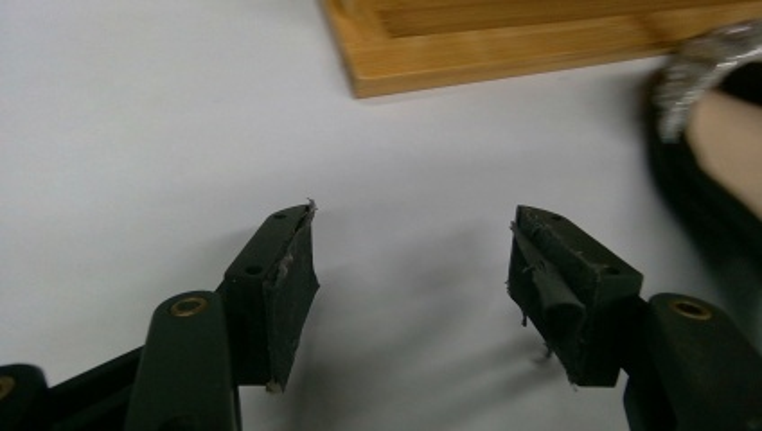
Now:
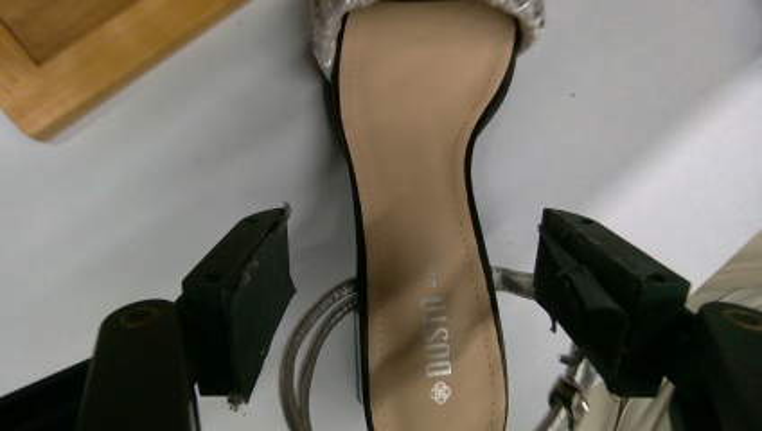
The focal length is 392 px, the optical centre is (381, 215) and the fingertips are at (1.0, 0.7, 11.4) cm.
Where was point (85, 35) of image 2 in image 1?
[438, 33]
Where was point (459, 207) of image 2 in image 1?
out of view
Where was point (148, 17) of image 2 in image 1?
[499, 39]
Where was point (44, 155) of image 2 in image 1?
[347, 108]
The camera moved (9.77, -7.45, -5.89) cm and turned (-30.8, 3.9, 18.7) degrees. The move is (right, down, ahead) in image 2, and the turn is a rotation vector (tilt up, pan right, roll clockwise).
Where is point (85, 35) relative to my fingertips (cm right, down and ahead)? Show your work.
In image 1: (438, 33)
Lens distortion: small
Corrected for the turn = (438, 33) rotated by (30.8, -3.9, -18.7) degrees = (289, -366)
Shift in y = -366 - 35 = -401 px
Pixels from centre = -366 - 215 = -581 px
Depth = (focal length * move down - pixels from centre * move ahead) / shift = (392 * (-7.45) - (-581) * (-5.89)) / (-401) = (-2920.4 - 3422.09) / (-401) = -6342.49 / (-401) = 15.8 cm
Right of the camera ≈ -12.1 cm
Down from the camera ≈ -7.4 cm
Offset = (right, down, depth) - fingertips = (-12.1, -7.4, 15.8) - (1.0, 0.7, 11.4) = (-13.1, -8.1, 4.4) cm
Between the fingers? no
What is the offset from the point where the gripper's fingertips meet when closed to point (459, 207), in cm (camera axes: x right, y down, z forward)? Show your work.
In image 1: out of view, so can't triangulate
Estimated depth ≈ 15.3 cm
Right of the camera = (x - centre x) * depth / focal length = (459 - 381) * 15.3 / 392 = 3.0 cm
Down from the camera = (y - centre y) * depth / focal length = (207 - 215) * 15.3 / 392 = -0.3 cm
Offset = (right, down, depth) - fingertips = (3.0, -0.3, 15.3) - (1.0, 0.7, 11.4) = (2.0, -1.0, 3.9) cm
Between the fingers? no
